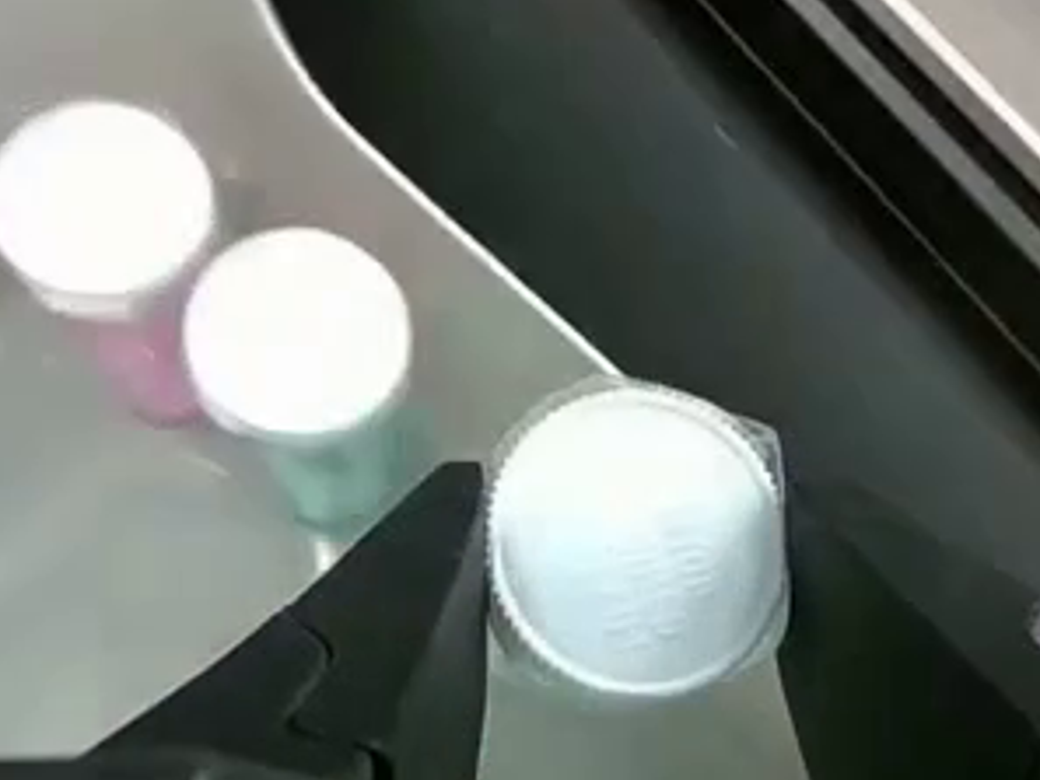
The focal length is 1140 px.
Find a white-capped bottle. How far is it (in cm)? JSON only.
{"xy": [635, 536], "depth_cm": 9.3}
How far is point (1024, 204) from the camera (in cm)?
22.3
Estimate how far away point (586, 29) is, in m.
0.25
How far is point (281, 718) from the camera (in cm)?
6.1
